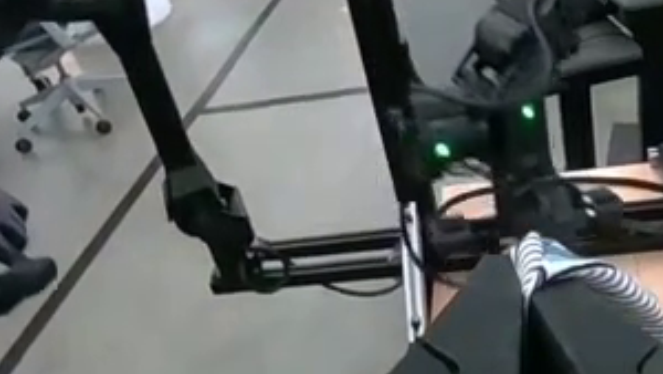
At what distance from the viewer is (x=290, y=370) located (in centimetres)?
203.4

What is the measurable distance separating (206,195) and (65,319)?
1.847 meters

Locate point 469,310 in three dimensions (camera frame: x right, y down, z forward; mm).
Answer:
(16, 14, 83)

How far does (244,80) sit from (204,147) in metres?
0.647

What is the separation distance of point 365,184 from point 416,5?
1.287 meters

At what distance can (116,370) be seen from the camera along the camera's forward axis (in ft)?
7.343

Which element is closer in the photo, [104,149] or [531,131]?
[531,131]

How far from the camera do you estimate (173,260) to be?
264.6cm

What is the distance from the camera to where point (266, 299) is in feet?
7.587

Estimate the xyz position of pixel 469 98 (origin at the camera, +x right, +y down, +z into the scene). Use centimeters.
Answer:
(12.0, -7.6, 60.7)

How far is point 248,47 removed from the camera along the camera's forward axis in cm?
421.0

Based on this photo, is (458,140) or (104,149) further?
(104,149)

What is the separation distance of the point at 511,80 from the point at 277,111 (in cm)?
286.7

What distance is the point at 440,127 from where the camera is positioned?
2.011 ft

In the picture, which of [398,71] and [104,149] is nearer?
[398,71]

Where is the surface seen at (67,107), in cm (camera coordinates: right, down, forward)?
(-134.9, -41.9, 397.9)

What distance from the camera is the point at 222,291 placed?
37.42 inches

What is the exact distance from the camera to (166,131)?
835 mm

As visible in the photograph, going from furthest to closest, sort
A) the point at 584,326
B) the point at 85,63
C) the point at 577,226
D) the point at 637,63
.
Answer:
the point at 85,63 > the point at 637,63 > the point at 577,226 > the point at 584,326

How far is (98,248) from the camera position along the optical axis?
2.836m

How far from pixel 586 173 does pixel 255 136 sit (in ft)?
7.916

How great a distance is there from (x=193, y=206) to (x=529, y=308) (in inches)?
31.65

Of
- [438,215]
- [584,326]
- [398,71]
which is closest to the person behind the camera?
[584,326]
